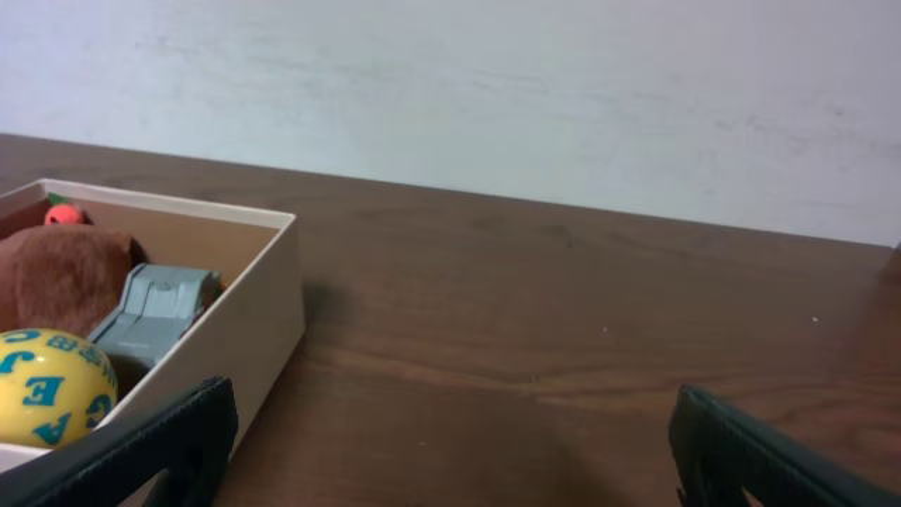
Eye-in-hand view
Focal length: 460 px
(1) Distance of the ball at pixel x=58, y=375 from the gripper fingertips?
A) 178 millimeters
B) 86 millimeters
C) 369 millimeters
D) 42 millimeters
Solution: A) 178 millimeters
